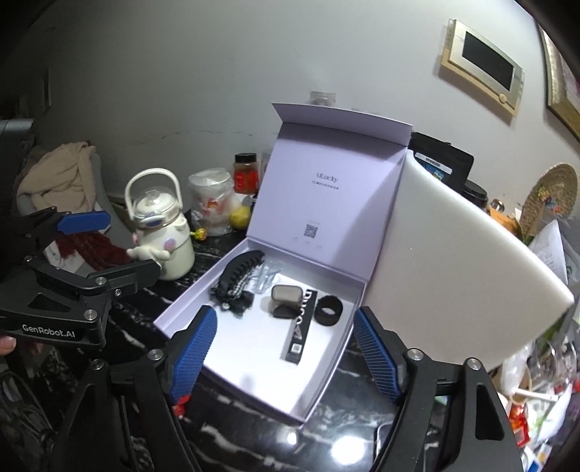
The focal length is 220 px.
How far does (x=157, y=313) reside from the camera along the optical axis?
1.041ft

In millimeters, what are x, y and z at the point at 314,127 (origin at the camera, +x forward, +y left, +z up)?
(340, -49, 206)

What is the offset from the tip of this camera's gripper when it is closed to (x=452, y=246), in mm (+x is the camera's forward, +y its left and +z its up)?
(32, -150, 38)

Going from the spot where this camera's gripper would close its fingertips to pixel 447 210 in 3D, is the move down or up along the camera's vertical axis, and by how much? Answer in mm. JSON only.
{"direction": "up", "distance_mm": 70}

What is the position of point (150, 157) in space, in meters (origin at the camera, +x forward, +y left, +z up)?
(0.685, 0.511, 0.341)

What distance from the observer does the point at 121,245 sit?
794mm

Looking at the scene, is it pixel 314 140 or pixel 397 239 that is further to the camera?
pixel 314 140

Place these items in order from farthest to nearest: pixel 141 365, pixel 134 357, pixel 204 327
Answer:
pixel 134 357 > pixel 204 327 > pixel 141 365

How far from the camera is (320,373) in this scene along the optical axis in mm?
260

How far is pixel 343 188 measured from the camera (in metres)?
0.326

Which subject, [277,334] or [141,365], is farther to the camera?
[277,334]

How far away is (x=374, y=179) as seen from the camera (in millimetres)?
307

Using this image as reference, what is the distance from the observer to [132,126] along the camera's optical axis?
62.4 cm

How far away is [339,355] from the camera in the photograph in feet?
0.763

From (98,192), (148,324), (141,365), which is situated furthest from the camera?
(98,192)

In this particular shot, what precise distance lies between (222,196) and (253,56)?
0.378 m

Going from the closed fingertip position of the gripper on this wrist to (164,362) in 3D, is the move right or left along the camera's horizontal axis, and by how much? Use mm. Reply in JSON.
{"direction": "left", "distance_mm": 49}

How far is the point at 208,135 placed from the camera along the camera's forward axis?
0.571 metres

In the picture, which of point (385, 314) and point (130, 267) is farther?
point (385, 314)

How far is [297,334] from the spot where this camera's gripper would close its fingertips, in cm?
17.1

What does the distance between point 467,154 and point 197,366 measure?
0.363 m

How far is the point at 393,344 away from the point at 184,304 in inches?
11.29

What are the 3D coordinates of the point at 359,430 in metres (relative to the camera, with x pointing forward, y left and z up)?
(0.196, -0.090, -0.223)

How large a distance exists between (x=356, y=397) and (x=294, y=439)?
3.81 inches

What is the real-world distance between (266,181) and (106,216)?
0.880ft

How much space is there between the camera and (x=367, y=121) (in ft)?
0.892

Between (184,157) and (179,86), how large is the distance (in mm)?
245
